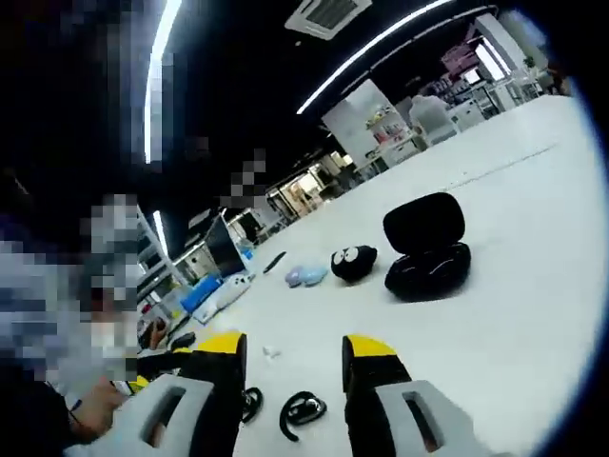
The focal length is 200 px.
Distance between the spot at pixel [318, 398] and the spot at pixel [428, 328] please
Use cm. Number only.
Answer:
9.8
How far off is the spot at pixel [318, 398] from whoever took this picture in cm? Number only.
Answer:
11.5
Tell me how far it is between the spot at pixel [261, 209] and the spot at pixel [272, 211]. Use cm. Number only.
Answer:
36.1
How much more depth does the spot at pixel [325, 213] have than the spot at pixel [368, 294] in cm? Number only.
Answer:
74.8
